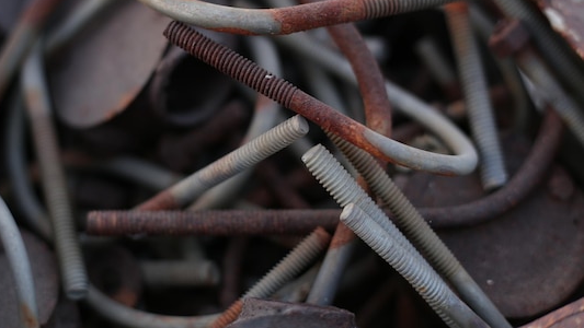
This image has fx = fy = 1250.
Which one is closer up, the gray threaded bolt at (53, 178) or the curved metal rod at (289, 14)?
the curved metal rod

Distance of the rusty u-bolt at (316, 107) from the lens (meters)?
0.444 meters

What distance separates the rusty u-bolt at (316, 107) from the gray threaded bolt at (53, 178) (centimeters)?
14.6 centimeters

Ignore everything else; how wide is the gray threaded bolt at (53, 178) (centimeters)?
1.0 centimeters

